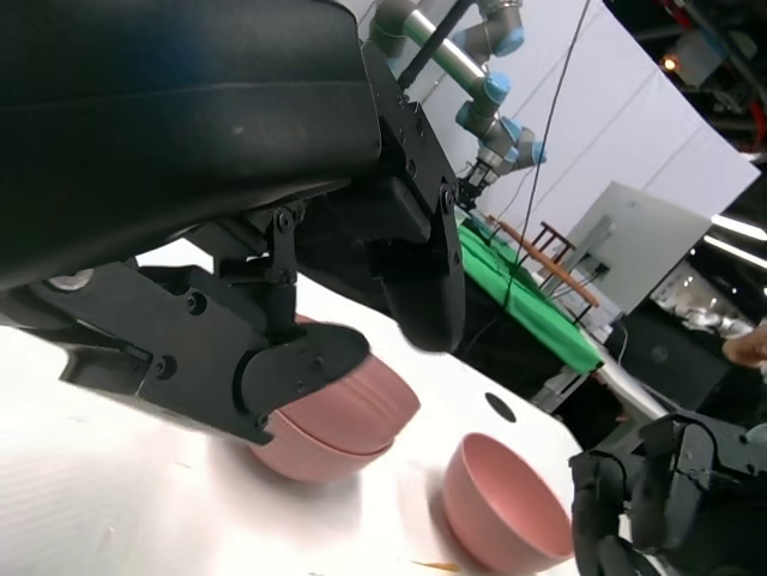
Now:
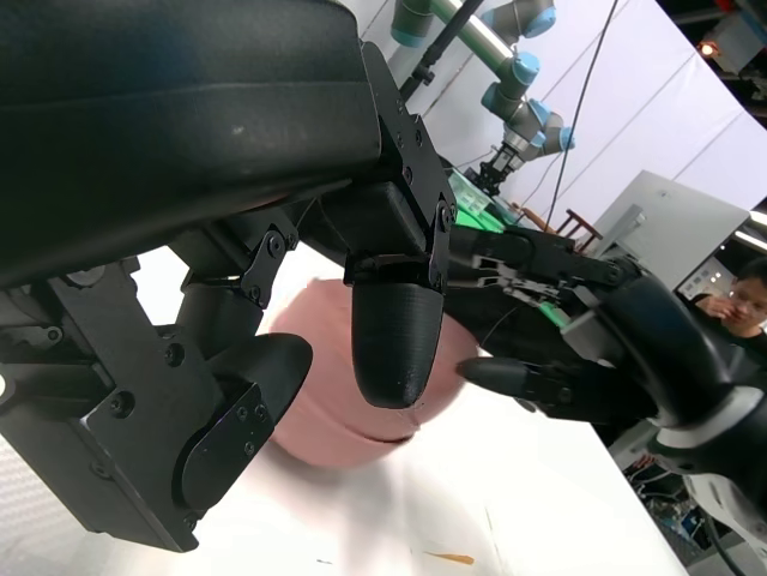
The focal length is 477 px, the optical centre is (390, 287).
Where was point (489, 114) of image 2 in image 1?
[463, 131]
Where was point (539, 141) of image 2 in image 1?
[513, 156]
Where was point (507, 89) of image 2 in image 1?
[480, 107]
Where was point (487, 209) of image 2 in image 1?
[464, 224]
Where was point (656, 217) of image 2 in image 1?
[626, 227]
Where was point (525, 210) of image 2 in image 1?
[501, 223]
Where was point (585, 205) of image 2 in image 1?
[558, 217]
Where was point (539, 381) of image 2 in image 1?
moved
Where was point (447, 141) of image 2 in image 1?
hidden
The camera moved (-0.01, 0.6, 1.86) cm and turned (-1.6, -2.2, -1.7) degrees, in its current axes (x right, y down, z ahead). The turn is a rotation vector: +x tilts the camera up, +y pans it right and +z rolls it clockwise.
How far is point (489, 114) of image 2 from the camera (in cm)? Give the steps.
In image 1: (463, 131)
Lens distortion: small
Corrected for the turn = (463, 131) rotated by (1.6, 2.2, 1.7) degrees = (488, 118)
Disparity in y = 118 − 114 = 4 px, too small to triangulate
Estimated depth ≈ 183.7 cm
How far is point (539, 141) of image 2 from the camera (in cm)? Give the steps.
In image 1: (513, 156)
Lens distortion: small
Corrected for the turn = (513, 156) rotated by (1.6, 2.2, 1.7) degrees = (538, 144)
Disparity in y = 144 − 141 = 3 px, too small to triangulate
Estimated depth ≈ 142.5 cm
